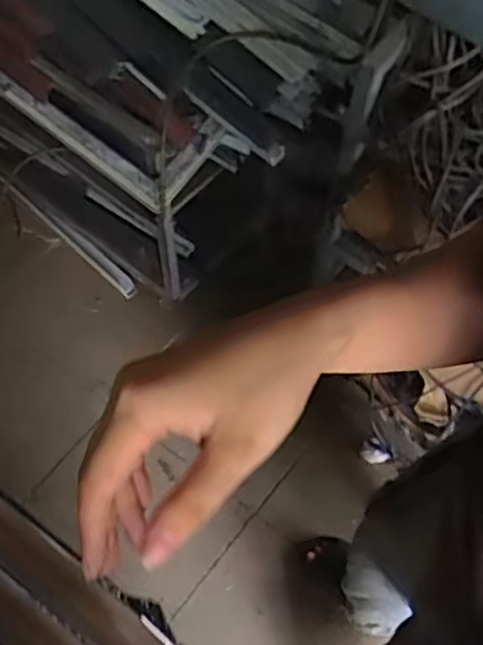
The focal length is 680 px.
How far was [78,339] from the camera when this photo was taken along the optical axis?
179.2 cm

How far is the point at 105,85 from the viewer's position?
1310mm

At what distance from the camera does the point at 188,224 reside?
72.41 inches

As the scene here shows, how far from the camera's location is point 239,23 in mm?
1283

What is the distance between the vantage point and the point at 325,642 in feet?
4.600

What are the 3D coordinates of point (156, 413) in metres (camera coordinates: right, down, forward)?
(-0.035, 0.037, 0.276)

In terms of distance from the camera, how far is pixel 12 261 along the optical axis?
191.0cm

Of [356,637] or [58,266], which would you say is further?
[58,266]

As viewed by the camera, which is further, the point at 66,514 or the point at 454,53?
the point at 66,514

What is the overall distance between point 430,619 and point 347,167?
0.926 meters

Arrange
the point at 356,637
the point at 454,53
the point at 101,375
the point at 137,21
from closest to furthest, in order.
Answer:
the point at 454,53 → the point at 137,21 → the point at 356,637 → the point at 101,375

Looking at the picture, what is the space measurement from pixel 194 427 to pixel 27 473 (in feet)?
4.674

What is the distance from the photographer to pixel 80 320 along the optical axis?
181.4 centimetres

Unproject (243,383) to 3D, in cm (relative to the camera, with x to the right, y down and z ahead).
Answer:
(0.0, 2.6, 28.5)

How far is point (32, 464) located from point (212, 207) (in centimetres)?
80.1

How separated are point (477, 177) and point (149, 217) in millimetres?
626

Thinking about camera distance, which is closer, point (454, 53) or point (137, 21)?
point (454, 53)

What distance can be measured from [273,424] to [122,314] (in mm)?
1600

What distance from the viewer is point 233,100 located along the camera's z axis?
1.279 metres

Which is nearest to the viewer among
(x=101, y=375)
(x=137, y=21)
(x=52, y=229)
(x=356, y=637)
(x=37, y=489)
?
(x=137, y=21)

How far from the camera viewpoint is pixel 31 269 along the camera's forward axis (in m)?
1.888

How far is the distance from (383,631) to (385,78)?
102.3 centimetres

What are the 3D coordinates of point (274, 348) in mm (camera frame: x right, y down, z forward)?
(14, 12, 299)
